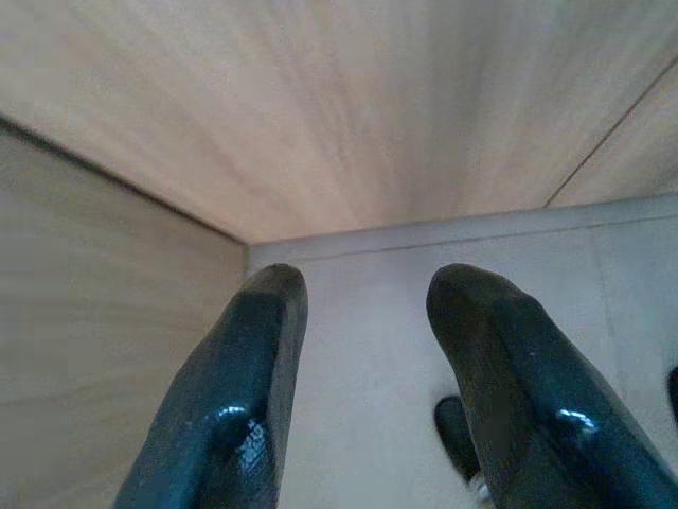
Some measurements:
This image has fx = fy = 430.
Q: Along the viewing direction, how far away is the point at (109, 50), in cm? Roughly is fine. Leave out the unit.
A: 26
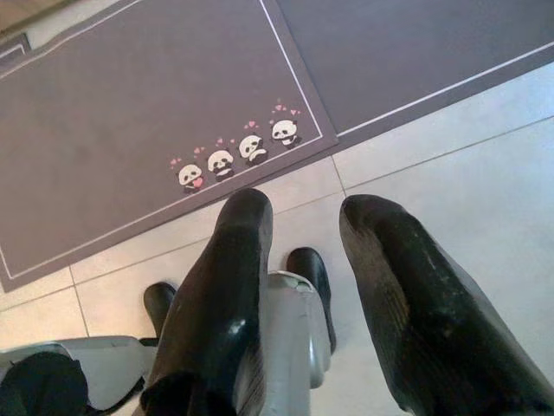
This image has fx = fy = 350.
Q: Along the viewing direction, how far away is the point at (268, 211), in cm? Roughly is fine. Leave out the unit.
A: 9
